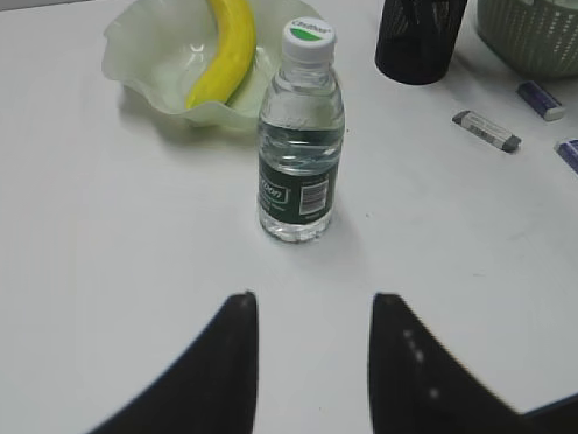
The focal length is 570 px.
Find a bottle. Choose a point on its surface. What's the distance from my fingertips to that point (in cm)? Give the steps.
Where the fingertips would meet: pixel (314, 349), depth ≈ 12.0 cm
Bottle: pixel (301, 138), depth ≈ 36.2 cm
Ahead = object depth - fingertip depth = 36.2 - 12.0 = 24.2 cm
Right of the fingertips ≈ -0.3 cm
Down from the fingertips ≈ -6.2 cm
Total distance = √(ahead² + right² + down²) = √(24.2² + (-0.3)² + (-6.2)²) = 25.0 cm
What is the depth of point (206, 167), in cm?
49.1
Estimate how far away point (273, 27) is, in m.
0.592
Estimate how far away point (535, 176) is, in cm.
50.3
